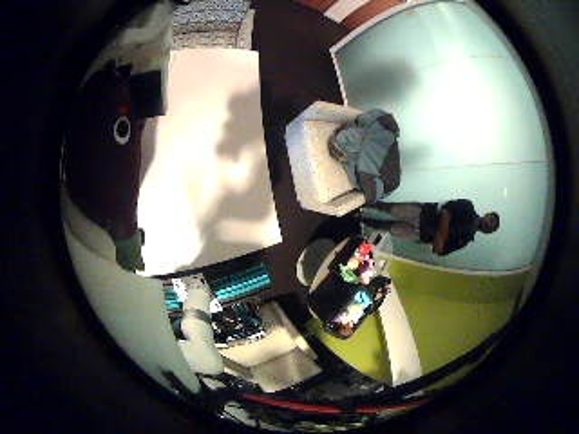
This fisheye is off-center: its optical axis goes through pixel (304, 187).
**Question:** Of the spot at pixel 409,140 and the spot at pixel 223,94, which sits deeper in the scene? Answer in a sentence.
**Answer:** As for the spot at pixel 409,140 and the spot at pixel 223,94, the farther away is the spot at pixel 409,140.

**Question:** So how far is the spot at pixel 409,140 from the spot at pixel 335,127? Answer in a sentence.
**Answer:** In the real scene, the spot at pixel 409,140 and the spot at pixel 335,127 are separated by 996 mm, point to point.

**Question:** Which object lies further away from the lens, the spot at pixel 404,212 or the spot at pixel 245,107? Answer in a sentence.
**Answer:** Of the spot at pixel 404,212 and the spot at pixel 245,107, the one farther from the camera is the spot at pixel 404,212.

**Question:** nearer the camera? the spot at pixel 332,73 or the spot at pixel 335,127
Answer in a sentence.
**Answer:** Of the spot at pixel 332,73 and the spot at pixel 335,127, the one in front from the camera's view is the spot at pixel 335,127.

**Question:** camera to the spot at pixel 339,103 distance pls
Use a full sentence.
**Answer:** The distance between the camera and the spot at pixel 339,103 comes out to 1835 mm.

